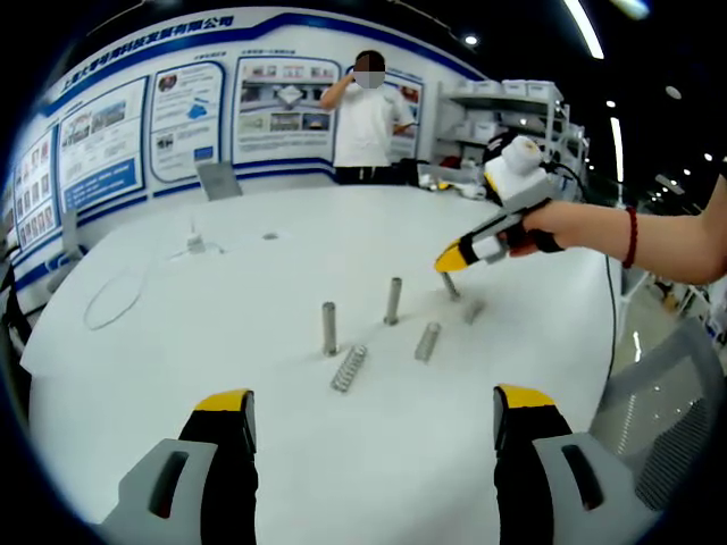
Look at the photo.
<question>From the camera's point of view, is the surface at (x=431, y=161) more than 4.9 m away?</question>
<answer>No</answer>
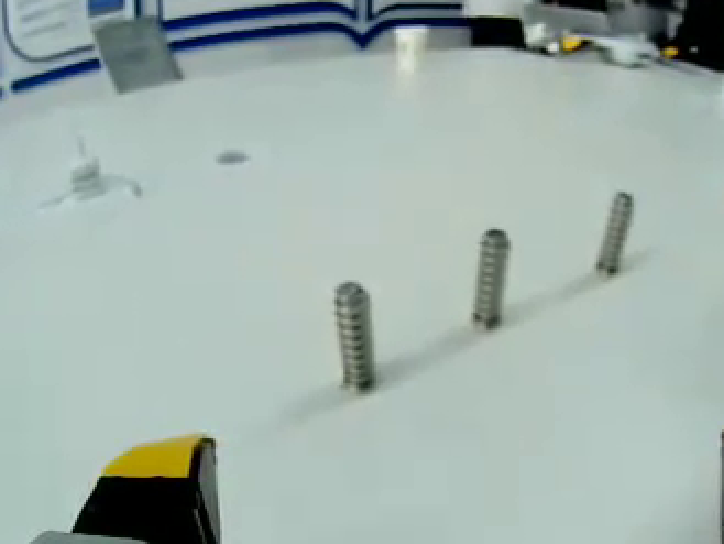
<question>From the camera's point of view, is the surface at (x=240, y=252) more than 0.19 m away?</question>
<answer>Yes</answer>
